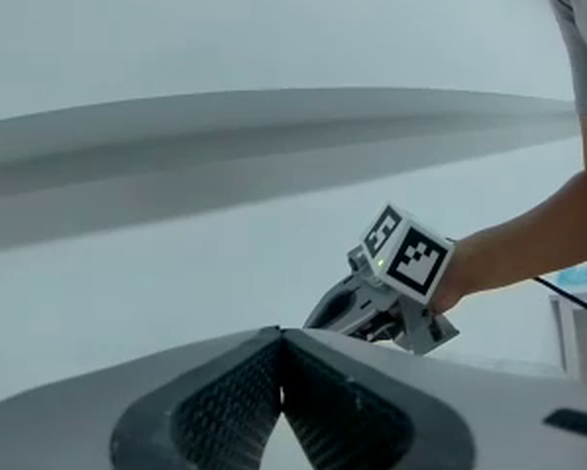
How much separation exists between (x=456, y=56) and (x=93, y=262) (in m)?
0.96

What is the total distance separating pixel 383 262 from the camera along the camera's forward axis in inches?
10.81

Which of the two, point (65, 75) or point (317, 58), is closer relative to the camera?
point (65, 75)

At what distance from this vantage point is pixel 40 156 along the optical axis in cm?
40.9

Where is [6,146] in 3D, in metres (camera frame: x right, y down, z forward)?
(-0.451, -0.118, 0.337)

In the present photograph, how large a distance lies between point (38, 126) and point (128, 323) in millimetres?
341

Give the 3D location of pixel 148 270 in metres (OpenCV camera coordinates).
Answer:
(-0.246, 0.066, 0.481)

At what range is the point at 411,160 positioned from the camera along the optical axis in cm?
74.4

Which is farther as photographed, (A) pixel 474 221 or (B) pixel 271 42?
(A) pixel 474 221

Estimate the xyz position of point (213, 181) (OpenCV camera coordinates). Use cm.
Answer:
(-15.2, -9.7, 53.7)

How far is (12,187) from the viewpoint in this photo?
1.283 ft

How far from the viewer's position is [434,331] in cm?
31.6

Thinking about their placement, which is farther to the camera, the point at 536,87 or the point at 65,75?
the point at 536,87

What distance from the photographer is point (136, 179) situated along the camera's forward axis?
48.1cm

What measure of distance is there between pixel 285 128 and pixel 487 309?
768 millimetres

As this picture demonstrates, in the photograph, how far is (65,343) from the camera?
0.42 metres

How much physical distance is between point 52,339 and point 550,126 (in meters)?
2.07

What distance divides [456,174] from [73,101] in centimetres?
93.5

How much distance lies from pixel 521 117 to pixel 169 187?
1.42 m

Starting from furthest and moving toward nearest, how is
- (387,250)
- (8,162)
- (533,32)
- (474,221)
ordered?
(533,32), (474,221), (8,162), (387,250)

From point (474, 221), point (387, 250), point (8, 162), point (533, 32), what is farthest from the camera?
point (533, 32)

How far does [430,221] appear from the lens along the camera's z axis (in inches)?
29.41

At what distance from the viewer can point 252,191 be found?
567 millimetres
